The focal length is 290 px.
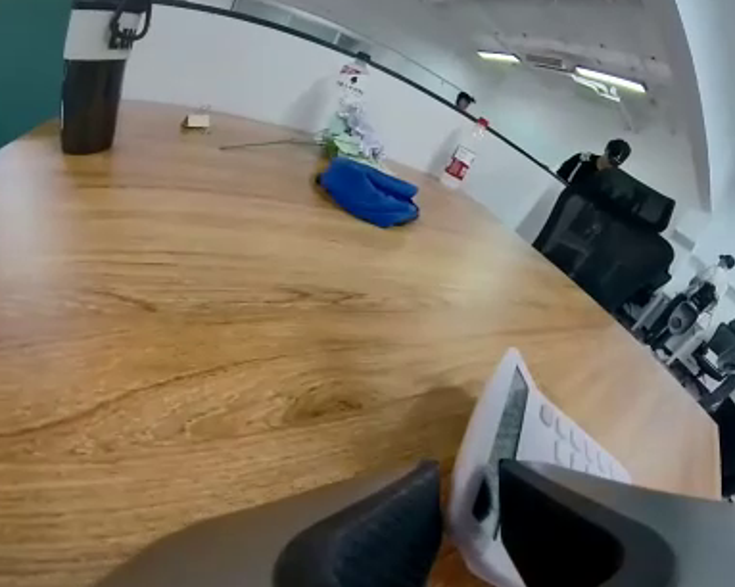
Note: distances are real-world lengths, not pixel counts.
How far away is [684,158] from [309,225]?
5.132 metres

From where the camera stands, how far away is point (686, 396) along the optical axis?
0.946 ft

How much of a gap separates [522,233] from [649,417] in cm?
111.3

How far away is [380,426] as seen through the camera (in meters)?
0.144

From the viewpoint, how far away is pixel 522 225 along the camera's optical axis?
113.5cm

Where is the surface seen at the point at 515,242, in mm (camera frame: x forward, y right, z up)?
(604, 332, 126)

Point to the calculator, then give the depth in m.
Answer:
(549, 440), 0.117 m

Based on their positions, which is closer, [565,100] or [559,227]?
[559,227]

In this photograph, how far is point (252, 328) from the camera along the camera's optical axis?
0.568 feet

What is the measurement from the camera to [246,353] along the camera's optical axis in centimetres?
15.8

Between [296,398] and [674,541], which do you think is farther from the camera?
[296,398]

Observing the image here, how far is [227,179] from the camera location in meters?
0.329

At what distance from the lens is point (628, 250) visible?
75.8cm

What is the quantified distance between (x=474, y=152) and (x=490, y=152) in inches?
5.91

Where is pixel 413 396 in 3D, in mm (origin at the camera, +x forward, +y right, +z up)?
(166, 26, -62)

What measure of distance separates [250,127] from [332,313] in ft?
1.798

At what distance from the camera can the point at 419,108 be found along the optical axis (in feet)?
2.403

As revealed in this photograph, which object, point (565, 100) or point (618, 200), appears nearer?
point (618, 200)
